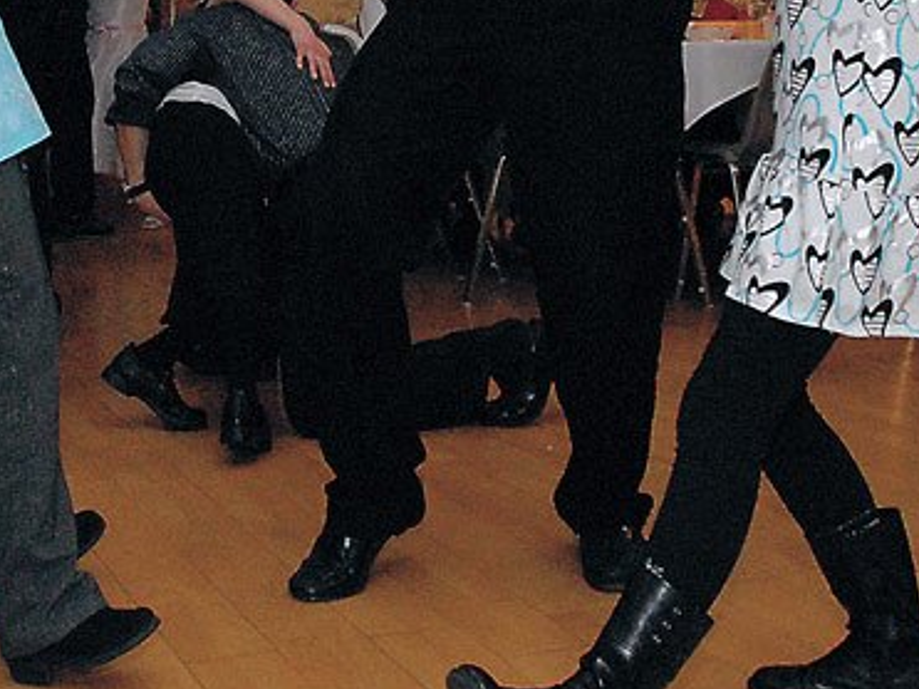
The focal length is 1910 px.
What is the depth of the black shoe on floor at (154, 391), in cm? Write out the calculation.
Edge pixels: (120, 349), (202, 430)
Physical size ≈ 22.2 cm
Apparent size = √((202 - 120)² + (430 - 349)²) = 115 px
Depth = focal length · physical size / apparent size = 1910 · 22.2 / 115 = 368.7 cm
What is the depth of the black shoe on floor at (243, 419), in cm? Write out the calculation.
Edge pixels: (244, 384), (243, 464)
Physical size ≈ 14.5 cm
Apparent size = √((244 - 243)² + (464 - 384)²) = 80 px
Depth = focal length · physical size / apparent size = 1910 · 14.5 / 80 = 346.2 cm
